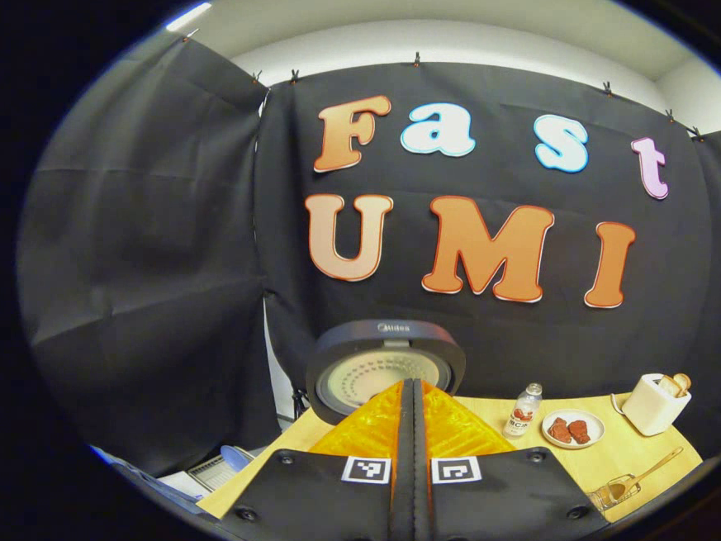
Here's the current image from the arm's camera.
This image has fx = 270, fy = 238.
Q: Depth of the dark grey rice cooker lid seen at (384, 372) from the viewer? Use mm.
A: 334
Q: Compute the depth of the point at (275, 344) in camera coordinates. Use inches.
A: 41.1
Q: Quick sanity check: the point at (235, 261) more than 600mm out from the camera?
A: Yes
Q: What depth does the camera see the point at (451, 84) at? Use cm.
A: 66.6
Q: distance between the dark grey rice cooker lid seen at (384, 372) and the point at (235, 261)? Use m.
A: 0.767
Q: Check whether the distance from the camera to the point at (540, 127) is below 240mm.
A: No
